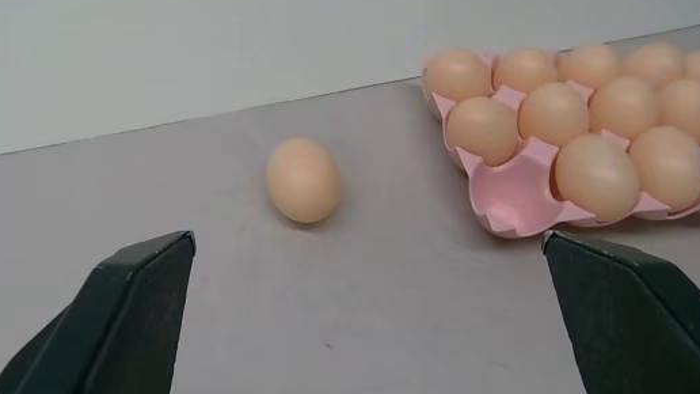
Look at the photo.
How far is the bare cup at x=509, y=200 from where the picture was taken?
301 mm
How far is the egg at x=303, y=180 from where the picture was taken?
275 mm
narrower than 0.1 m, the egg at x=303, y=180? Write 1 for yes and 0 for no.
1
